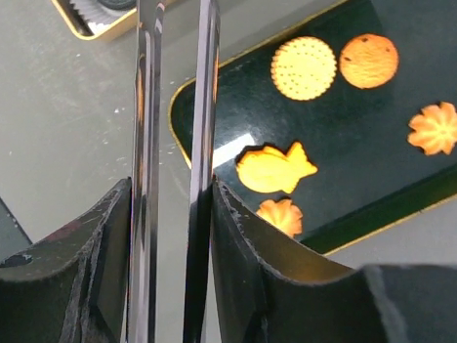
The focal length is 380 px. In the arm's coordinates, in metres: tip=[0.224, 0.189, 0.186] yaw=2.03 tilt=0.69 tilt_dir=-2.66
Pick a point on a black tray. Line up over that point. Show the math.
Black tray: pixel (373, 180)
Spot straight below the gripper: (177, 121)
Offset right in the image ≈ 0.167 m
Offset up in the image ≈ -0.049 m
Image right, in the arm's axes = (cos(yaw), sin(yaw)) = (cos(2.03), sin(2.03)) = (-0.443, 0.896)
Image up, in the arm's axes = (-sin(yaw), cos(yaw)) = (-0.896, -0.443)
Move = offset right * image right + offset up * image up = 0.167 * (-0.443, 0.896) + (-0.049) * (-0.896, -0.443) = (-0.030, 0.171) m
New position = tip + move = (0.224, 0.189) + (-0.030, 0.171) = (0.194, 0.360) m
Distance to move = sqrt((-0.030)^2 + 0.171^2) = 0.174 m
Lined up already (within 0.02 m)? 0.174 >= 0.02, so no
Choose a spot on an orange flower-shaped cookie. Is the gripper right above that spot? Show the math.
Orange flower-shaped cookie: pixel (438, 126)
Spot straight below the gripper: (177, 121)
Offset right in the image ≈ 0.211 m
Offset up in the image ≈ 0.000 m
Image right, in the arm's axes = (cos(yaw), sin(yaw)) = (cos(2.03), sin(2.03)) = (-0.443, 0.896)
Image up, in the arm's axes = (-sin(yaw), cos(yaw)) = (-0.896, -0.443)
Move = offset right * image right + offset up * image up = 0.211 * (-0.443, 0.896) + 0.000 * (-0.896, -0.443) = (-0.093, 0.189) m
New position = tip + move = (0.224, 0.189) + (-0.093, 0.189) = (0.131, 0.378) m
Distance to move = sqrt((-0.093)^2 + 0.189^2) = 0.211 m
Lined up (within 0.02 m)? 0.211 >= 0.02, so no
